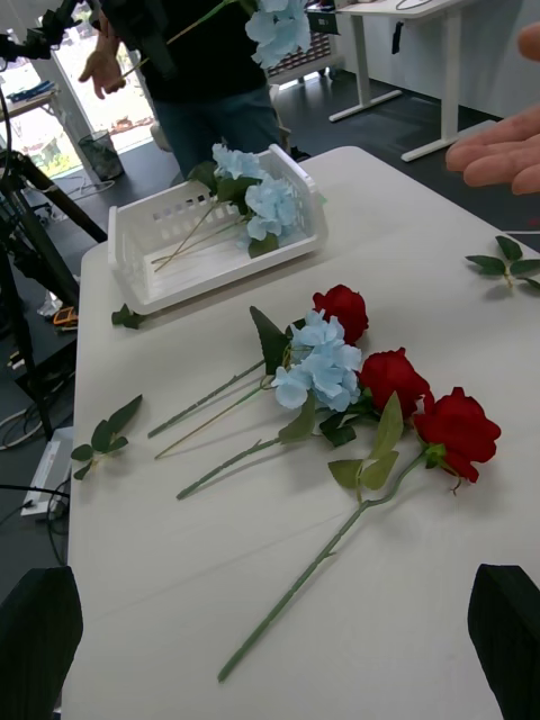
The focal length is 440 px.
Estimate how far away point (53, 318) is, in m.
2.025
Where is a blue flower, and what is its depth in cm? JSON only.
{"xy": [272, 206], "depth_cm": 76.1}
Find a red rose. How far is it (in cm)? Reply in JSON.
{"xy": [464, 429], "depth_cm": 39.9}
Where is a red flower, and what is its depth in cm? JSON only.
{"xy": [383, 376], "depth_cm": 48.4}
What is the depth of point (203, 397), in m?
0.615
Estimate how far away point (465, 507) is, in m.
0.417
